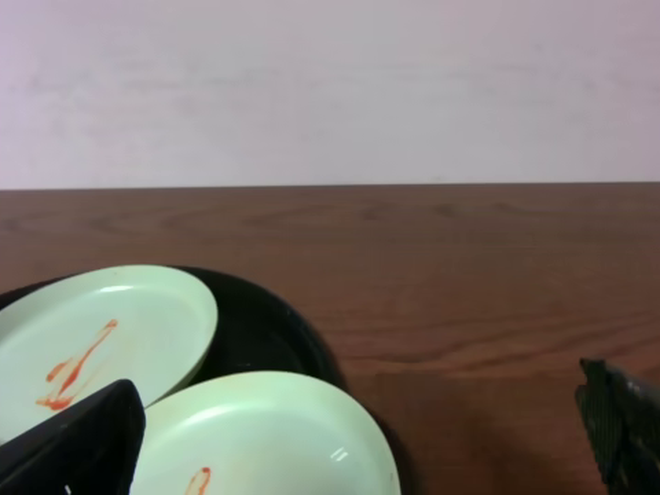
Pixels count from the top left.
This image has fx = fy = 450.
how far point [179, 235] from point [249, 202]
[a] 983 mm
[b] 105 mm
[c] 466 mm
[d] 221 mm
[b]
Guess how far point [179, 235] is from the lens.
[a] 285 mm
[b] 513 mm
[c] 1666 mm
[d] 924 mm
[b]
Tell me how far into the scene point [648, 164] sits, measured from the camera.
[a] 587 mm
[b] 877 mm
[a]
Which would the camera see as farther away: point [525, 352] or point [249, 202]?
[a] point [525, 352]
[b] point [249, 202]
[b]
Work out how far point [140, 282] is from the camera's viewpoint.
[a] 409 mm
[b] 198 mm
[a]
From where this photo was taken, how far away is point [513, 200]?
[a] 565 mm
[b] 318 mm
[c] 1006 mm
[a]
